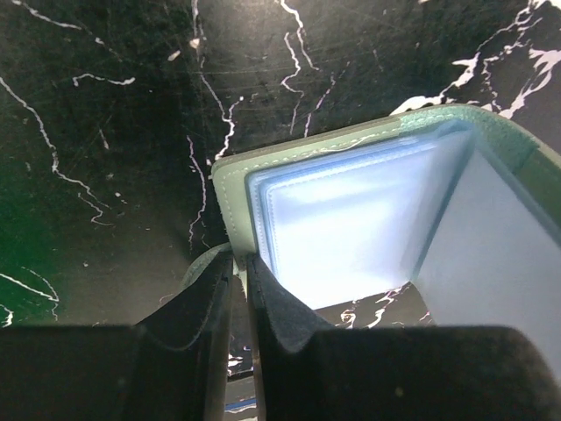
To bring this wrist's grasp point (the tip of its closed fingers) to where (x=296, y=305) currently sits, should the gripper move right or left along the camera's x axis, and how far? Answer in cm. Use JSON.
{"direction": "right", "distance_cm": 2.1}

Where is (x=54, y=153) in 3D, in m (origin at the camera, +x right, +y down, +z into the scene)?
(-0.058, -0.014, 0.091)

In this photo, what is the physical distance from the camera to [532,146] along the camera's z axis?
11.3cm

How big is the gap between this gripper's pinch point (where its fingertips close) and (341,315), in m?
0.10

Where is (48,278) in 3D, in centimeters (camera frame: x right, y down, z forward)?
(-8.3, 2.4, 12.8)

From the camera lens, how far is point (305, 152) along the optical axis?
113mm

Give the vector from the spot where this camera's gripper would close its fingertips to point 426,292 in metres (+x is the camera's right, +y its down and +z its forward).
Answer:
(0.081, 0.017, 0.025)

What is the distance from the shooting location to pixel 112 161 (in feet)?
0.32

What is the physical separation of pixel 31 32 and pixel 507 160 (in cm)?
12.6

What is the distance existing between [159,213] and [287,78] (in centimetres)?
5.8

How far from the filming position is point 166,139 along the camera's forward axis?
0.324 ft

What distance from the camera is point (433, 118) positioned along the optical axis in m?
0.12

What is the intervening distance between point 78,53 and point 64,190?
0.04 m

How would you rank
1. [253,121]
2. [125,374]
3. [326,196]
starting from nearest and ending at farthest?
1. [125,374]
2. [253,121]
3. [326,196]

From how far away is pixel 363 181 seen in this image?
0.402ft

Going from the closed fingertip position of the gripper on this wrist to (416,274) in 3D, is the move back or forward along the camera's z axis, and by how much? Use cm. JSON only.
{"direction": "forward", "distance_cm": 2.6}

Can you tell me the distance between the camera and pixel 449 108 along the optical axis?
0.12 metres

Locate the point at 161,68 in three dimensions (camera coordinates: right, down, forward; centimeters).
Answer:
(-2.7, -3.2, 8.4)

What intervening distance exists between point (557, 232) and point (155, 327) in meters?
0.10

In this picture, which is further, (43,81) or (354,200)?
(354,200)

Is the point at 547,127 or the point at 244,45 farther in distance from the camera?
the point at 547,127

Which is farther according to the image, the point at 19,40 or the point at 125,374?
the point at 19,40

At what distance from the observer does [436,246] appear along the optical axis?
6.10 inches

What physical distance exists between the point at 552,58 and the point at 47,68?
0.444ft

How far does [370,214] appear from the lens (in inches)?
5.35

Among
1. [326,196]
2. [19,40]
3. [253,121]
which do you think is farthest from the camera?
[326,196]

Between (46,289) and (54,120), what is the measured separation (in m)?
0.08
